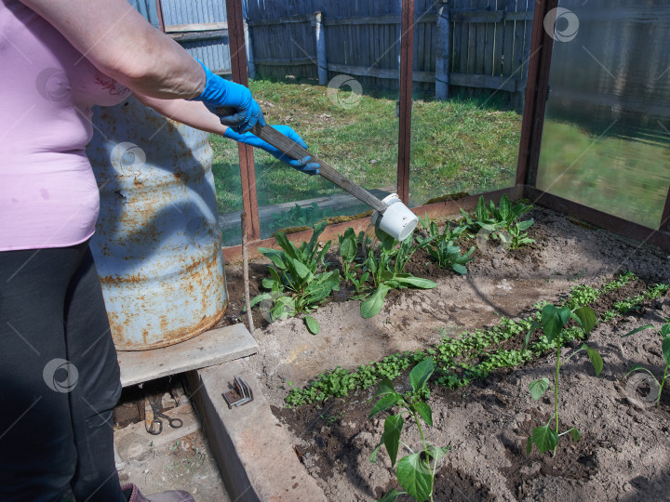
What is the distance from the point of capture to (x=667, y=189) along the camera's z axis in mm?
3295

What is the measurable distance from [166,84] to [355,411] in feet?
4.41

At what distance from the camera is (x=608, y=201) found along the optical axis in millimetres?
3669

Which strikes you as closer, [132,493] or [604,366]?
[132,493]

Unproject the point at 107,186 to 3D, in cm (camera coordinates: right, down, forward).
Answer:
(-85, -24, 199)

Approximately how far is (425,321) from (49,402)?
182 centimetres

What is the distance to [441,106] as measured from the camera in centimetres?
366

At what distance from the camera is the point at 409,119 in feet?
11.5

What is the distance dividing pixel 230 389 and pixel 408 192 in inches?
81.7

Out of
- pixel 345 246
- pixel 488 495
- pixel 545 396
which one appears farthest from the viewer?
pixel 345 246

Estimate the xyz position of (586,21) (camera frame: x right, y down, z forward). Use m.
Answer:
(1.65, -1.51, 3.54)

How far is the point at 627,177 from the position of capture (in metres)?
3.52

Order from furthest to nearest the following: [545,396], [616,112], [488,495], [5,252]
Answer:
[616,112] > [545,396] > [488,495] > [5,252]

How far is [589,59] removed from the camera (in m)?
3.58

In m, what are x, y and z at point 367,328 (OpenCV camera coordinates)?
(0.16, 0.38, 2.60)

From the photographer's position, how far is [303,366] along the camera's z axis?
2.36 meters

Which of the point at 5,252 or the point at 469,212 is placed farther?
the point at 469,212

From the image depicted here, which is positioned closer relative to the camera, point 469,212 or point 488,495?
point 488,495

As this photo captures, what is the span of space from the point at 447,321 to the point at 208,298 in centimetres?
117

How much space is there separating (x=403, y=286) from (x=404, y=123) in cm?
120

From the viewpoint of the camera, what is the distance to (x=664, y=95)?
320 centimetres

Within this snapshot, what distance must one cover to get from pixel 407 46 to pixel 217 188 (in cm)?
146

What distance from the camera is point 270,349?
2.45 meters
